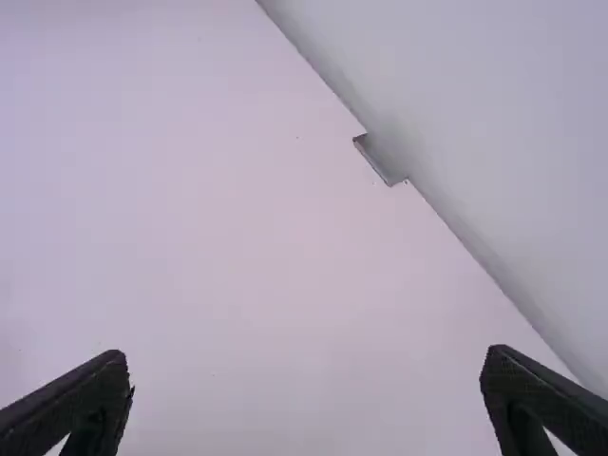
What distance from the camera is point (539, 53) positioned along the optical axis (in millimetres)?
284

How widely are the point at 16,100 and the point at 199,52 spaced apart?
16.5 centimetres

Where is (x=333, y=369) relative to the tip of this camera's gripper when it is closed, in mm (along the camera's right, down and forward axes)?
(19, 58, 158)

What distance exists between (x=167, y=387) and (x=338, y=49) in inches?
14.74

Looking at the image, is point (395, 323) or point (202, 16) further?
point (202, 16)

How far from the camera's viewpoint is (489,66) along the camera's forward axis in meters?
0.312

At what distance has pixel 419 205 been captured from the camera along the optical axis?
37.2cm

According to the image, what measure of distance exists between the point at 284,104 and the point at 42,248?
0.245 m

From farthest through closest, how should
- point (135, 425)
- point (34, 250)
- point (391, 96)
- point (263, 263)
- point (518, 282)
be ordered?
1. point (391, 96)
2. point (518, 282)
3. point (263, 263)
4. point (34, 250)
5. point (135, 425)

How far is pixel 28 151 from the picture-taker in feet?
0.822

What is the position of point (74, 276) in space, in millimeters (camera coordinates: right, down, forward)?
(-139, 27, 222)

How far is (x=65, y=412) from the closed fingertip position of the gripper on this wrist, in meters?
0.053

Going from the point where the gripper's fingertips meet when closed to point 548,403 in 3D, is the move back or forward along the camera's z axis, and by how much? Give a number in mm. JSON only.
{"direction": "back", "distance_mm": 25}

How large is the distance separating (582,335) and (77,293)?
405 mm

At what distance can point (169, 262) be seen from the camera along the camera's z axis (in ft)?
0.813

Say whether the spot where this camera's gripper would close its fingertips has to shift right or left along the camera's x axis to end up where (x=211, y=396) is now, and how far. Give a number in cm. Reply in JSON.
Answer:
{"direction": "left", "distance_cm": 5.5}

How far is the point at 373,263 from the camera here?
1.023ft

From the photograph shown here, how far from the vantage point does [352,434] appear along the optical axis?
0.235m

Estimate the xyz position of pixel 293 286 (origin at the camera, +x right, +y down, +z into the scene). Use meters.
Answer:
(-0.009, 0.039, 0.273)

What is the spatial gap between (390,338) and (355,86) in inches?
10.92

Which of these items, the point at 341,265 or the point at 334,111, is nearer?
the point at 341,265

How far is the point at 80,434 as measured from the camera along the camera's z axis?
0.265 feet

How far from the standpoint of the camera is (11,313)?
201 millimetres

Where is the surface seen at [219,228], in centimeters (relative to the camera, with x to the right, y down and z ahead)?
(-6.3, -0.3, 27.5)

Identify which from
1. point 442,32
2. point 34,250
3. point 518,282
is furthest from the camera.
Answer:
point 518,282

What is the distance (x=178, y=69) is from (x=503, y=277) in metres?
0.370

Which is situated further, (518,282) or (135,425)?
(518,282)
